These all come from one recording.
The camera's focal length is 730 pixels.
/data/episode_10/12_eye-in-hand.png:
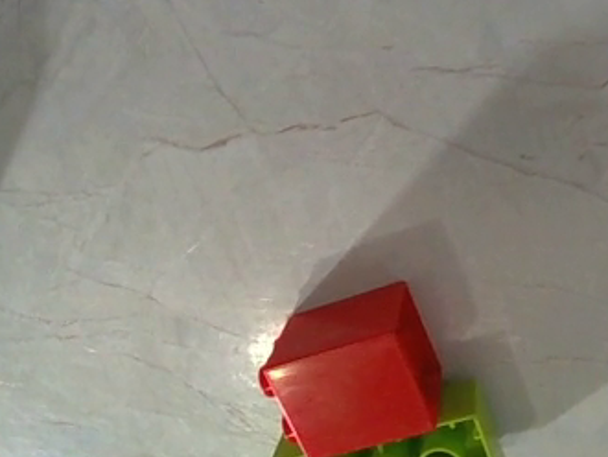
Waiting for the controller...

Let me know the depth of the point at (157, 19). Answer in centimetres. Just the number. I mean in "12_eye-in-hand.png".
20.2
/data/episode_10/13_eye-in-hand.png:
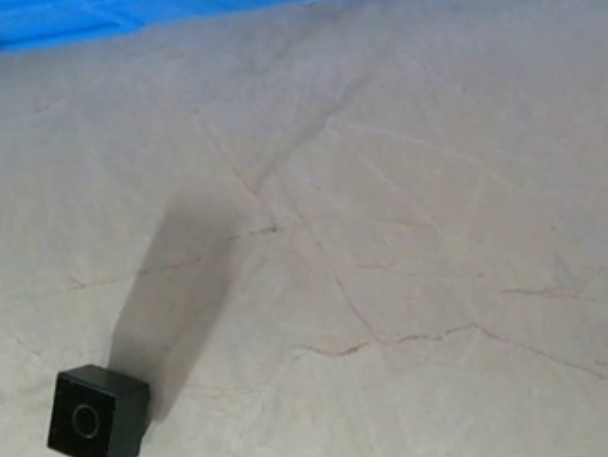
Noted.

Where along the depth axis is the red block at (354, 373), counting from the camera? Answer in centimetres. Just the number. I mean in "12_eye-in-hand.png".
19.0
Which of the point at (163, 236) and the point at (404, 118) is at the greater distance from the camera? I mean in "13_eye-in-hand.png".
point at (163, 236)
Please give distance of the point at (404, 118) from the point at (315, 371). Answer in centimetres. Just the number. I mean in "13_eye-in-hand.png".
9.8
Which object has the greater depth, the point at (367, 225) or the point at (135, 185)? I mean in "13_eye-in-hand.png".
point at (135, 185)
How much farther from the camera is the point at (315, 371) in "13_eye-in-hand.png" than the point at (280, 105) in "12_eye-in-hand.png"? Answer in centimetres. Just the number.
6.8
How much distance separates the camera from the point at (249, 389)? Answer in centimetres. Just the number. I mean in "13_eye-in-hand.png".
28.3
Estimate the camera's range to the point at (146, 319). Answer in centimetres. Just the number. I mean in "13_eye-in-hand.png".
30.3
